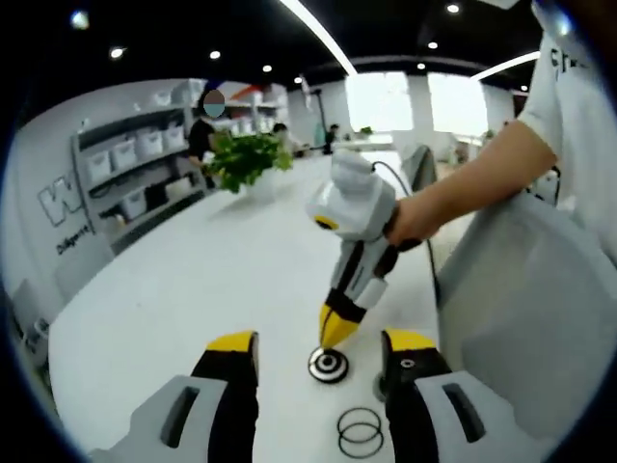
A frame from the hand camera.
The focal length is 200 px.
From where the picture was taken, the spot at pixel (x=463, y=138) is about 3448 millimeters away.
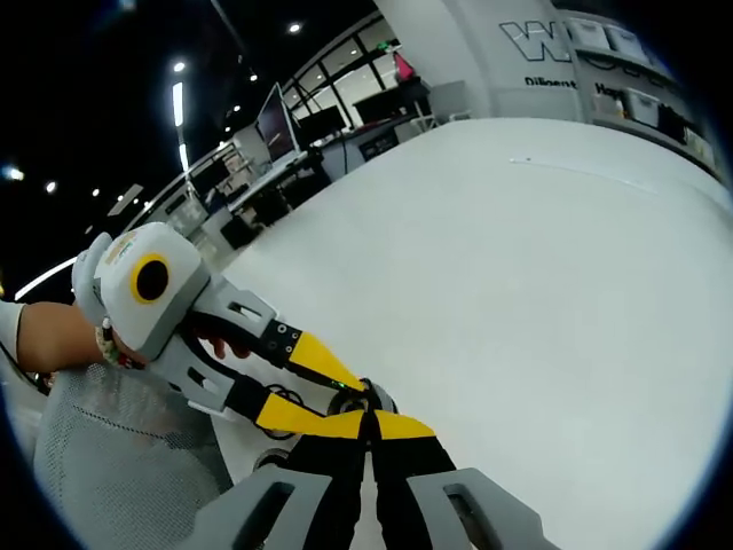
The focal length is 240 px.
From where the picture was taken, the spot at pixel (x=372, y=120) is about 2665 millimeters away.
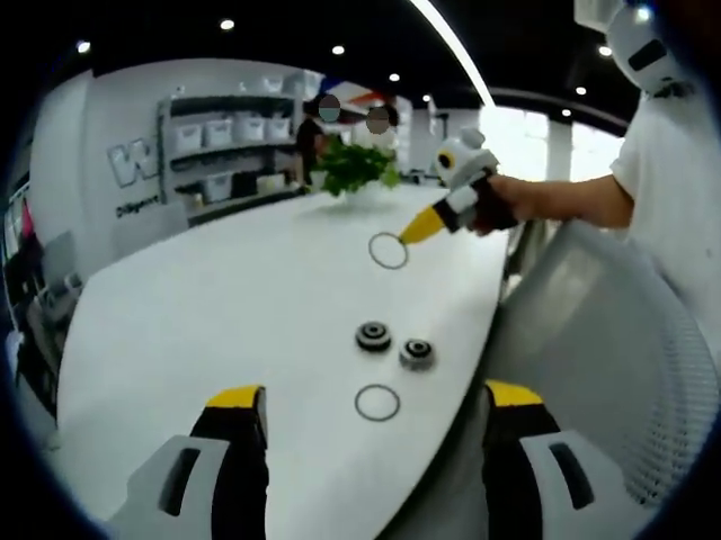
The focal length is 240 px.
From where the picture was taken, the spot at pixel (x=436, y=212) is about 243 millimeters away.
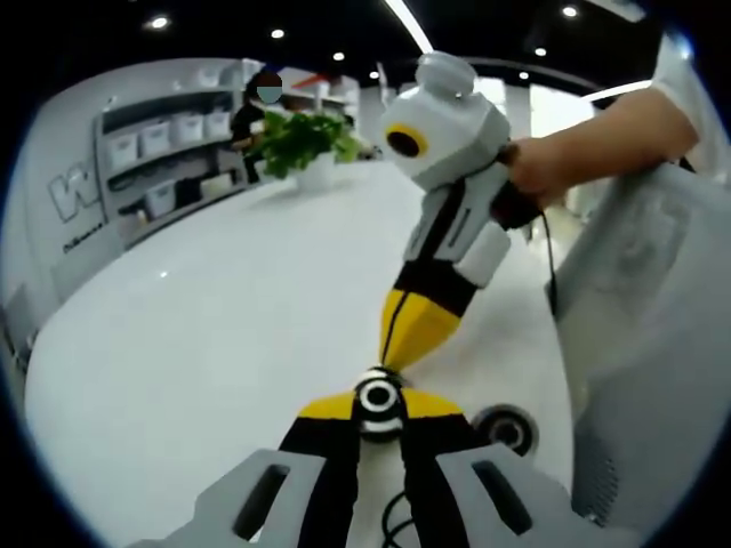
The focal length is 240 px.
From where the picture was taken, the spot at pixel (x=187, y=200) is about 1723 millimeters away.
